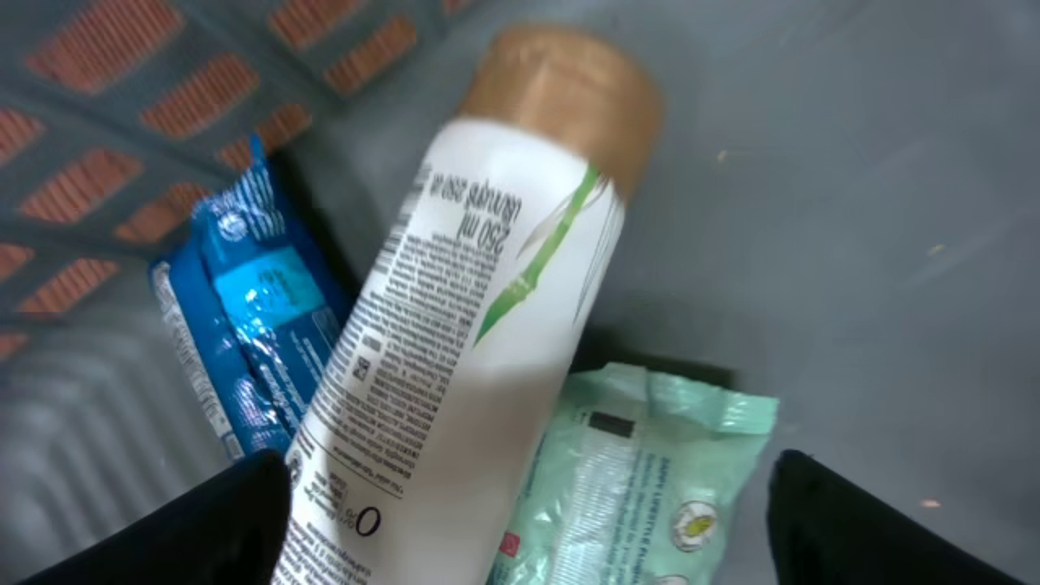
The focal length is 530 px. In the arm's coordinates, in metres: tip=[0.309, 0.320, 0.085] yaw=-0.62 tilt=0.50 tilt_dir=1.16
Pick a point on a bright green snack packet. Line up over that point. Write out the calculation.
Bright green snack packet: at (655, 439)
Spot straight below the gripper: (525, 460)
Gap right in the image ≈ 0.029 m
Gap up in the image ≈ -0.001 m
Image right, in the arm's axes = (cos(yaw), sin(yaw)) = (cos(-0.62), sin(-0.62)) = (0.814, -0.581)
Image up, in the arm's axes = (-sin(yaw), cos(yaw)) = (0.581, 0.814)
Move = gap right × image right + gap up × image up = 0.029 × (0.814, -0.581) + (-0.001) × (0.581, 0.814) = (0.023, -0.018) m
New position = tip + move = (0.309, 0.320) + (0.023, -0.018) = (0.332, 0.302) m
Distance to move = √(0.023² + (-0.018)²) = 0.029 m
Lined up already (within 0.02 m)? 0.029 ≥ 0.02, so no
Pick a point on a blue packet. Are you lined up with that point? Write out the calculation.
Blue packet: at (283, 299)
Spot straight below the gripper: (525, 460)
Gap right in the image ≈ -0.067 m
Gap up in the image ≈ 0.033 m
Image right, in the arm's axes = (cos(yaw), sin(yaw)) = (cos(-0.62), sin(-0.62)) = (0.814, -0.581)
Image up, in the arm's axes = (-sin(yaw), cos(yaw)) = (0.581, 0.814)
Move = gap right × image right + gap up × image up = -0.067 × (0.814, -0.581) + 0.033 × (0.581, 0.814) = (-0.035, 0.066) m
New position = tip + move = (0.309, 0.320) + (-0.035, 0.066) = (0.274, 0.386) m
Distance to move = √((-0.035)² + 0.066²) = 0.075 m
Lined up (within 0.02 m)? 0.075 ≥ 0.02, so no
